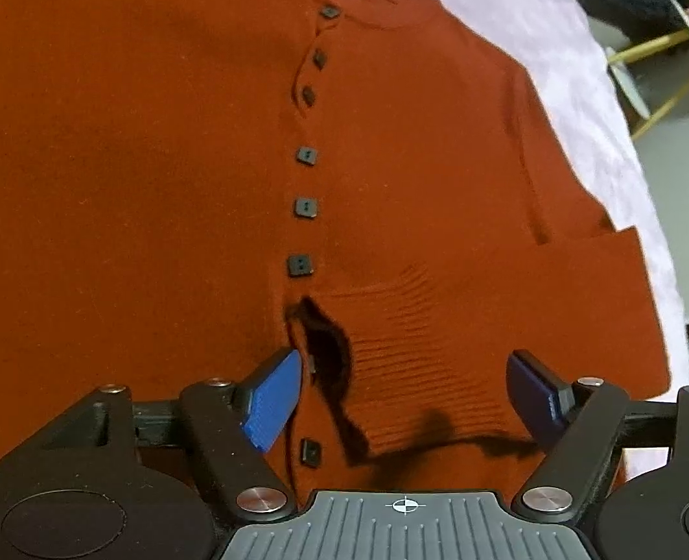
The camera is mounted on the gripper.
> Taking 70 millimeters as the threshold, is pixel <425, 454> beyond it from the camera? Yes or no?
yes
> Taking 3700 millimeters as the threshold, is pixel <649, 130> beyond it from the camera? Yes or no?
no
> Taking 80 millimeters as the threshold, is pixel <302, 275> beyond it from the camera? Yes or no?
yes
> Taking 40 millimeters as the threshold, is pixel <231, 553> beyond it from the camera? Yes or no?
yes
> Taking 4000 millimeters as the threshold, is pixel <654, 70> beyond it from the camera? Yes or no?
no
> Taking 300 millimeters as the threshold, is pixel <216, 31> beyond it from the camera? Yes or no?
no
